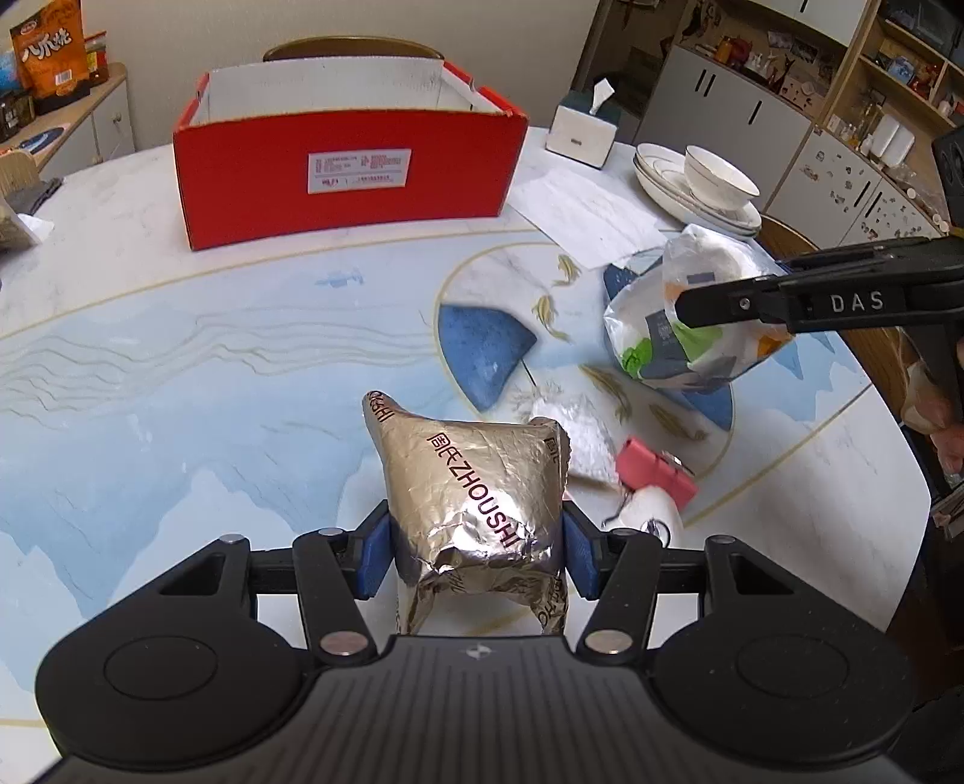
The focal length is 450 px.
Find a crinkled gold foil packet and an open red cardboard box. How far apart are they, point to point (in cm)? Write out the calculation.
Crinkled gold foil packet: pixel (476, 483), depth ≈ 13.4 cm
Open red cardboard box: pixel (350, 175), depth ≈ 30.9 cm
Gap across the image ≈ 22.2 cm
Depth gap = 30.9 - 13.4 = 17.5 cm
Total distance = sqrt(gap across the image^2 + depth gap^2) = sqrt(22.2^2 + 17.5^2) = 28.3 cm
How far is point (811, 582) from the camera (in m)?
0.237
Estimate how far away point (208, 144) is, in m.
0.233
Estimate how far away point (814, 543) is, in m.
0.258
